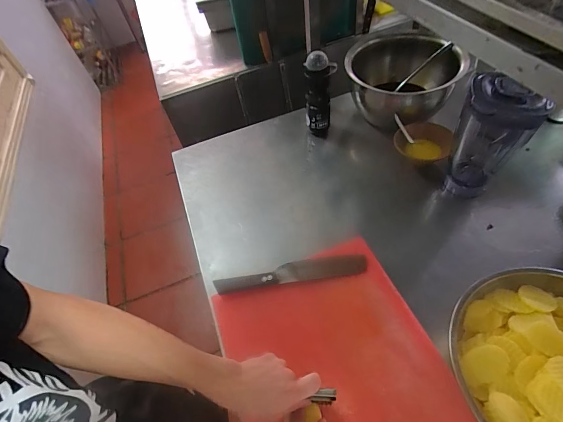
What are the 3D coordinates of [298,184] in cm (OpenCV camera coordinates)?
(4.9, -7.5, 90.3)

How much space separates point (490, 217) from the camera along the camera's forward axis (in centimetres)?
76.7

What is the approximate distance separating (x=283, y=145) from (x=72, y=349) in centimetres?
79.8

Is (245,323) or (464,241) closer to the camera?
(245,323)

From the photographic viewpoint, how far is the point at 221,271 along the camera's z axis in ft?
2.371

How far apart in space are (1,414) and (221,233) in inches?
22.97

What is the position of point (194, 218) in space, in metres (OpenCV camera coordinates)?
(-0.233, 0.021, 0.853)

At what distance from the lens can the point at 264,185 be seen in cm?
90.1

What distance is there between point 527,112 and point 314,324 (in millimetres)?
577

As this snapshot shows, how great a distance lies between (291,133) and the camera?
1063 millimetres

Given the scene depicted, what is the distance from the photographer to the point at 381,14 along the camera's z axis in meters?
1.778

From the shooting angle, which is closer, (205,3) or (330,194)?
(330,194)

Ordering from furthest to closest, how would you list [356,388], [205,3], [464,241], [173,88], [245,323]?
[205,3] → [173,88] → [464,241] → [245,323] → [356,388]

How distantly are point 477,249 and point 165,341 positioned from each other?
678 millimetres

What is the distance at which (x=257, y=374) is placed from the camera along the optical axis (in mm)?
441

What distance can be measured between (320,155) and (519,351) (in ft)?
2.223

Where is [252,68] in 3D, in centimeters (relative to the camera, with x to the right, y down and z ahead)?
(-12.3, -60.3, 135.7)

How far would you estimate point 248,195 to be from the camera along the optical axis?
0.880 m

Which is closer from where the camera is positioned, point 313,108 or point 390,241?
point 390,241

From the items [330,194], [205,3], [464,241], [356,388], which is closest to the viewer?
[356,388]

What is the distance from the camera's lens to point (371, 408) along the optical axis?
20.32 inches

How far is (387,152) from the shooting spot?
3.098 ft

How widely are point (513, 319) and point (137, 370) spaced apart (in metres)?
0.567
